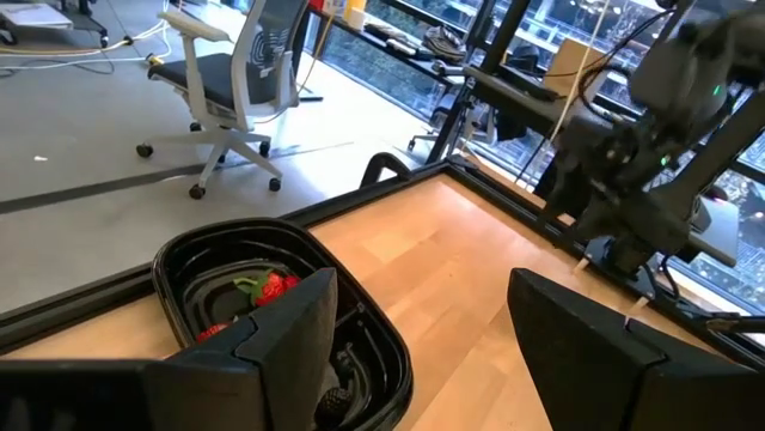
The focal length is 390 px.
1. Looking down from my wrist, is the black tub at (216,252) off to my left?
Yes.
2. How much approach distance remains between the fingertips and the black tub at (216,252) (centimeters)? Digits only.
23.6
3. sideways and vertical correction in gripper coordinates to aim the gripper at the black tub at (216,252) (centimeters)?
left: 17.1 / down: 9.8
